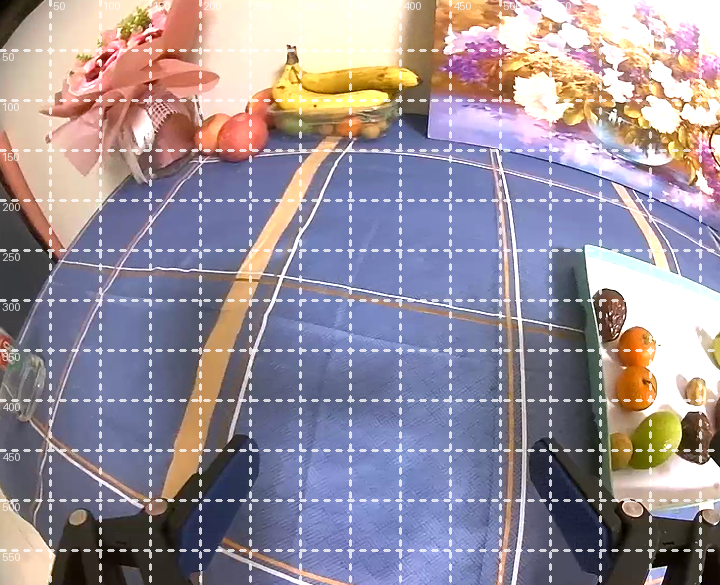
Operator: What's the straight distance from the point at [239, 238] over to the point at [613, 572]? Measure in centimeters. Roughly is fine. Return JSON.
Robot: {"value_cm": 35}
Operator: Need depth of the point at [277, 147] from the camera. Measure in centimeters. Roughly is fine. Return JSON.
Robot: {"value_cm": 44}
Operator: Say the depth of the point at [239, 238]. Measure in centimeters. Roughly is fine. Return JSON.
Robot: {"value_cm": 32}
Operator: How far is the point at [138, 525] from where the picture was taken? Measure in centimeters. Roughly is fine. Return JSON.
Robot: {"value_cm": 5}
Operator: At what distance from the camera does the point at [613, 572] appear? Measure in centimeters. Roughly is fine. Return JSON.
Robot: {"value_cm": 3}
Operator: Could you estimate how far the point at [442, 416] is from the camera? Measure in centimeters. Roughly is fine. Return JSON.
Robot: {"value_cm": 20}
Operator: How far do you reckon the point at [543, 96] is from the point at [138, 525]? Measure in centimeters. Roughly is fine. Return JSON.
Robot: {"value_cm": 53}
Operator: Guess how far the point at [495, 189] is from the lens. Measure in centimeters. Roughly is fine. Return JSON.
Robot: {"value_cm": 34}
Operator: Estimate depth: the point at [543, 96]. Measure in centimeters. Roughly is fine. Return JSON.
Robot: {"value_cm": 34}
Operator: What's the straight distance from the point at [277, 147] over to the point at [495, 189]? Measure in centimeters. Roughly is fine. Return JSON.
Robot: {"value_cm": 31}
